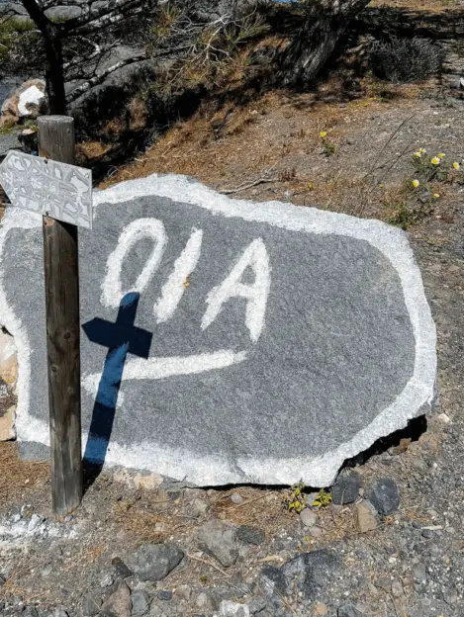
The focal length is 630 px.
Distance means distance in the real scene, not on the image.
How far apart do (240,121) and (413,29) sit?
408cm

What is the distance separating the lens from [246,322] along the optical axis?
4067 millimetres

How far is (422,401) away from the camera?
145 inches

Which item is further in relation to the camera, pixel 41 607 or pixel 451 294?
pixel 451 294

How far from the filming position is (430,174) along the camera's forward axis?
19.1 feet

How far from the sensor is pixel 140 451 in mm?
3795

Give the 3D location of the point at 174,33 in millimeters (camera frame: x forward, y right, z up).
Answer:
(6763, -635, 3074)

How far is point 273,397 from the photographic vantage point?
3846mm

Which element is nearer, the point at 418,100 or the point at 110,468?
the point at 110,468

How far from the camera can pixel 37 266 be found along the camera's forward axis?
15.1ft

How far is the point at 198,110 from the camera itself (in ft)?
26.4

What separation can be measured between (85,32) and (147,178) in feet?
14.2

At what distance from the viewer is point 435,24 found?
10.2m

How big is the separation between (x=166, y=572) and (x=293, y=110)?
18.4 ft

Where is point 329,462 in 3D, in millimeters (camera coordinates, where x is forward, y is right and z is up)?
(3619, 531, -834)

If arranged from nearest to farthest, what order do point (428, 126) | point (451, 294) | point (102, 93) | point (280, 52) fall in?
point (451, 294), point (428, 126), point (280, 52), point (102, 93)

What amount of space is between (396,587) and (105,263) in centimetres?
263

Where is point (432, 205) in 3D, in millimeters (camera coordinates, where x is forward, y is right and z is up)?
(5513, 1728, 898)

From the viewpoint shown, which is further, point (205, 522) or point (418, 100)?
point (418, 100)

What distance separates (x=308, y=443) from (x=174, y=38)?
17.6ft

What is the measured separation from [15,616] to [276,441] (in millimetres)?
1586

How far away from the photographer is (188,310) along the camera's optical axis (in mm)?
4155

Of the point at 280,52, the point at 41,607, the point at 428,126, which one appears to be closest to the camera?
the point at 41,607
